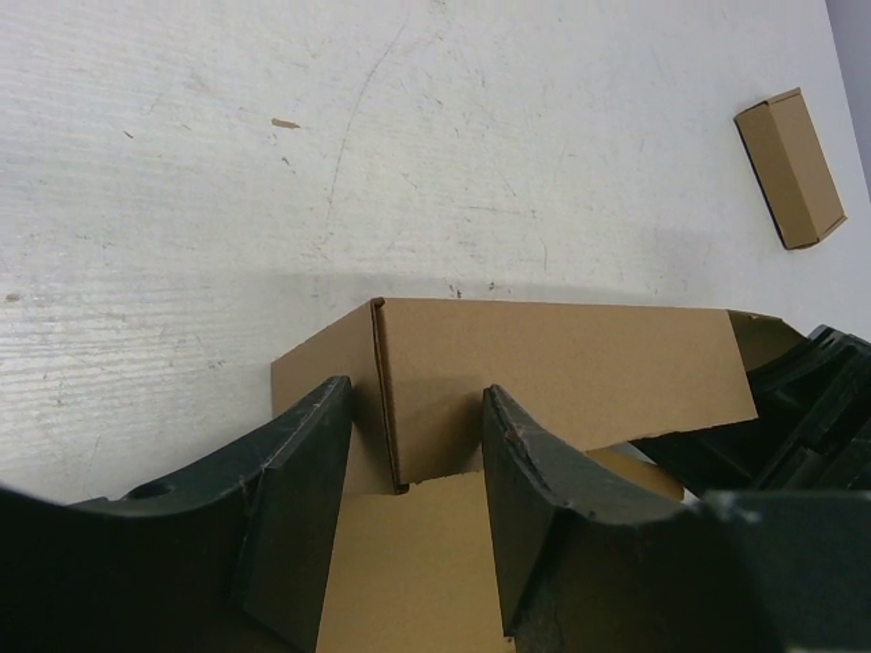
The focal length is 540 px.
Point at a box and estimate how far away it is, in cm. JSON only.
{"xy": [776, 128], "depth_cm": 44.9}
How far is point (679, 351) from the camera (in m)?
0.208
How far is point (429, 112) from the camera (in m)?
0.279
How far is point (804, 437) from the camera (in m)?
0.232
